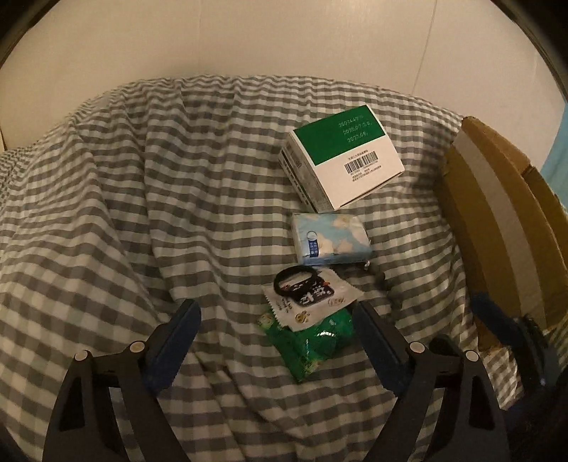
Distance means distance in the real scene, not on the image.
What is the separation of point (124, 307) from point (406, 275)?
0.235 m

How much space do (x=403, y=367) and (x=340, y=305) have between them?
0.078 metres

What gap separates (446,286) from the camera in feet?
0.573

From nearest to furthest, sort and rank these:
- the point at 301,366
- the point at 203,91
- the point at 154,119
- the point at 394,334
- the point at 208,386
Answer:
the point at 394,334 → the point at 208,386 → the point at 301,366 → the point at 154,119 → the point at 203,91

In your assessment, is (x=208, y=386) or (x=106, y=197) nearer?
(x=208, y=386)

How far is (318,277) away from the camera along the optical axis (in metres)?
0.162

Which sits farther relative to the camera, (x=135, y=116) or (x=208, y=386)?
(x=135, y=116)

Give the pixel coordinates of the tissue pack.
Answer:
(330, 238)

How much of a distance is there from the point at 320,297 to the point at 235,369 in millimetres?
74

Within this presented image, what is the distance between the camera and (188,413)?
3.39 inches

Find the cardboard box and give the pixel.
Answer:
(497, 227)

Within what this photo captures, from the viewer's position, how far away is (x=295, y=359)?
137 millimetres

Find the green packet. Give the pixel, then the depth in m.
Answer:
(312, 341), 0.136 m

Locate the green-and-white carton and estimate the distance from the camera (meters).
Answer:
(343, 156), 0.153 meters

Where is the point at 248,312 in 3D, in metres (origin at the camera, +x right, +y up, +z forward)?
(-0.022, -0.054, 0.161)

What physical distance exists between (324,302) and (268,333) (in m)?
0.049

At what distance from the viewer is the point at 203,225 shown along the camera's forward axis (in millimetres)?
184

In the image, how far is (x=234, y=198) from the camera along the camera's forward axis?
0.204 metres

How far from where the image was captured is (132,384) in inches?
1.71

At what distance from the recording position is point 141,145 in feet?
0.594

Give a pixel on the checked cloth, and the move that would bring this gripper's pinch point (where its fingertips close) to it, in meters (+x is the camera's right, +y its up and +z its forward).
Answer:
[149, 199], offset (-0.108, 0.071, 0.031)

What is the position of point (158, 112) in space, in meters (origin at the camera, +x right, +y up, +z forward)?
(-0.129, 0.140, 0.182)
